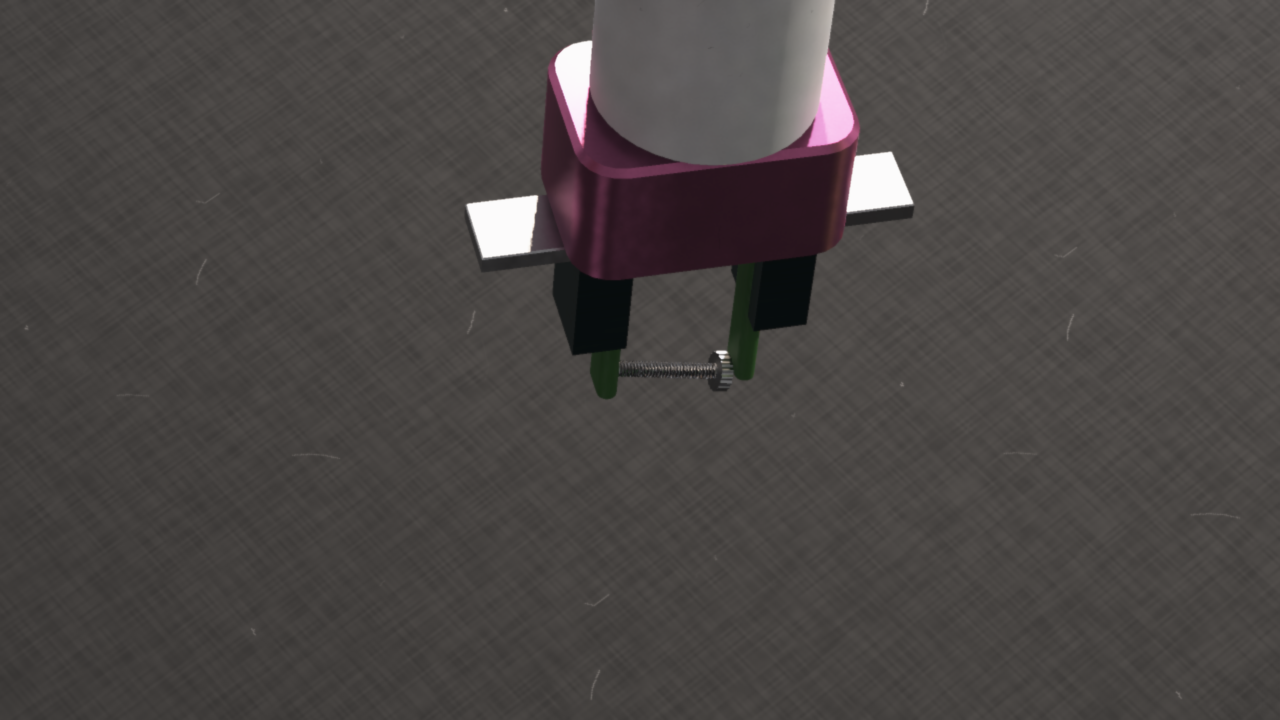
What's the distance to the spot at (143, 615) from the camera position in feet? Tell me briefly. Maybe 4.8 ft.
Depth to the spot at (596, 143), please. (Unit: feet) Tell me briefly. Somewhere near 3.3 ft.
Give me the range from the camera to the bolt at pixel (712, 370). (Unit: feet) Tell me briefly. It's roughly 3.6 ft from the lens.
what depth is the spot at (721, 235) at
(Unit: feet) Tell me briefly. Roughly 3.4 ft.
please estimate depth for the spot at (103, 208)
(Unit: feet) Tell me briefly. The depth is 5.2 ft.
